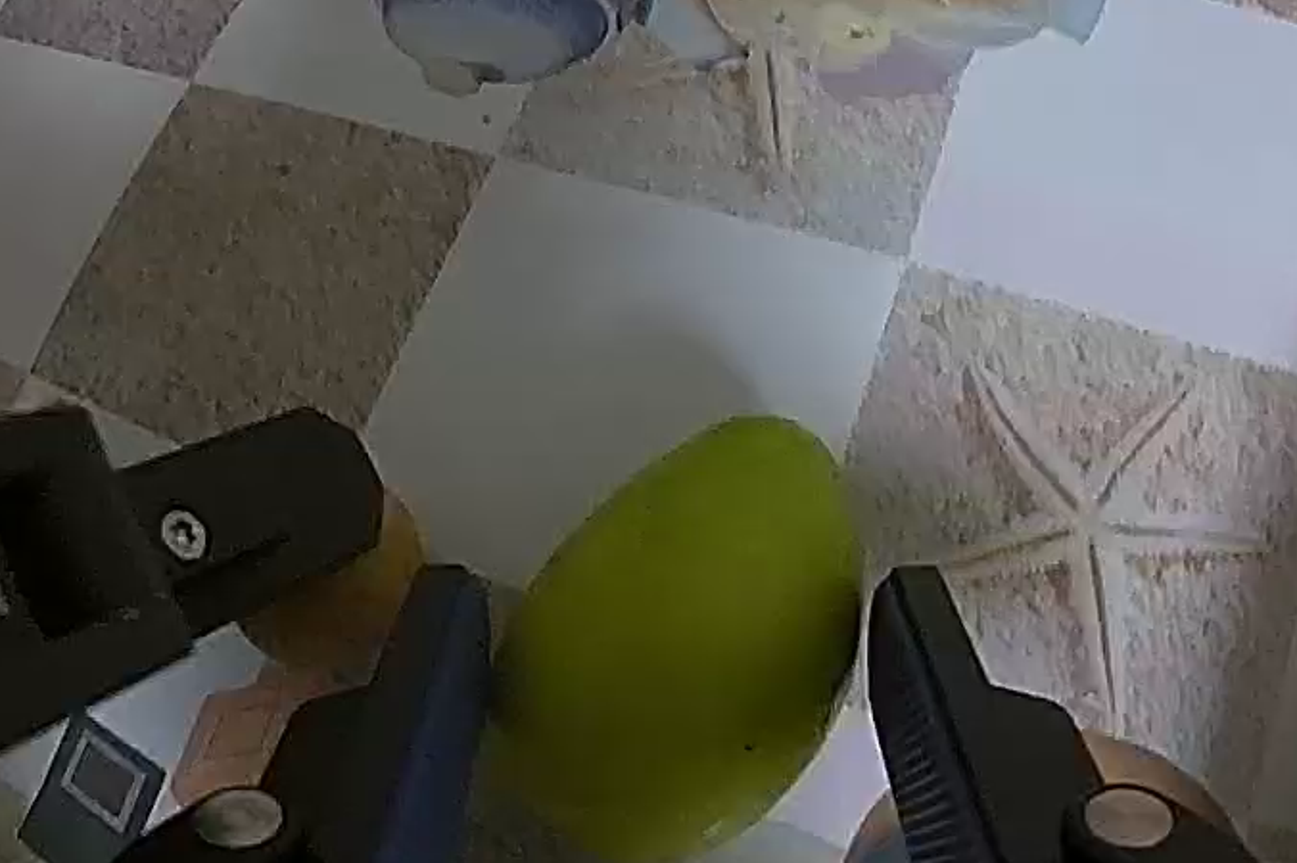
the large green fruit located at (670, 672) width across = 47 mm
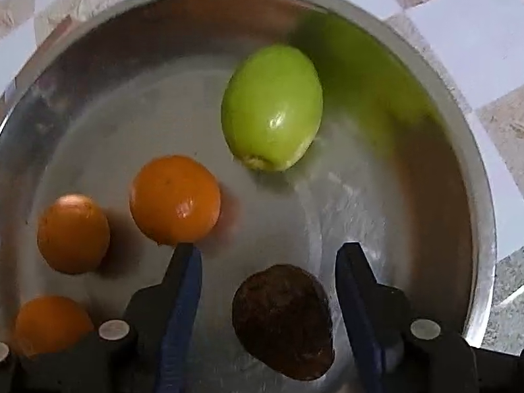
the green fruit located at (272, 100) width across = 37 mm
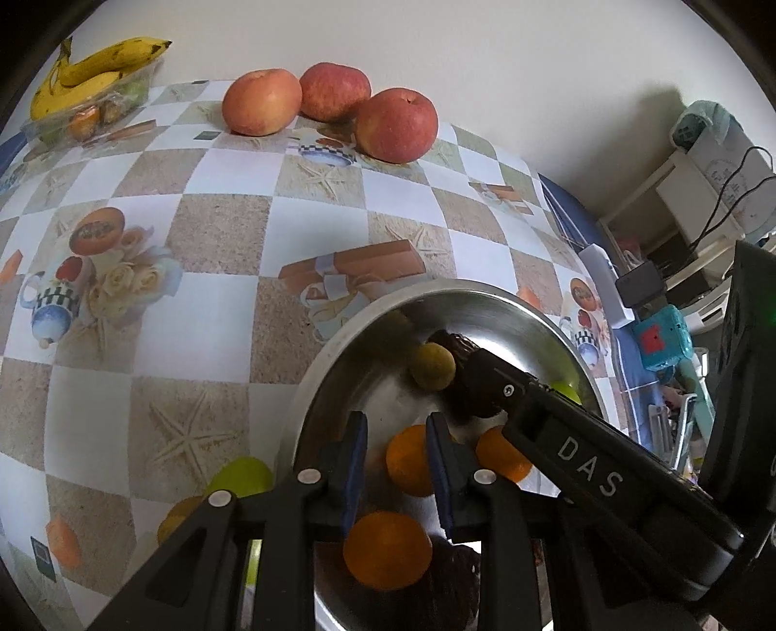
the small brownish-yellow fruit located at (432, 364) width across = 24 mm
